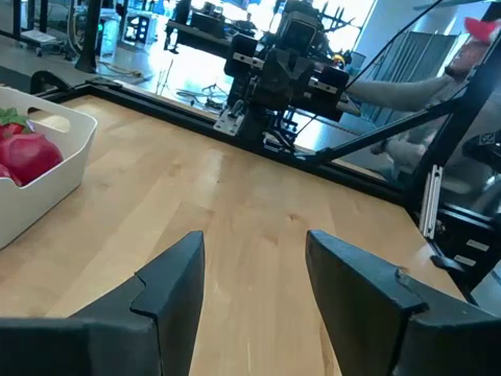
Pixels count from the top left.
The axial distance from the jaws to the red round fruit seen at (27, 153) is 9.2 inches.
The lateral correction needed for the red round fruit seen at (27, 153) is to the left.
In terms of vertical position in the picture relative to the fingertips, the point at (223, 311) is further down.
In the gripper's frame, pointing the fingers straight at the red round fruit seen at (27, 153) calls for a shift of 8.2 inches left and 0.9 inches down.
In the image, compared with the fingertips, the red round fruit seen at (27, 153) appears higher.
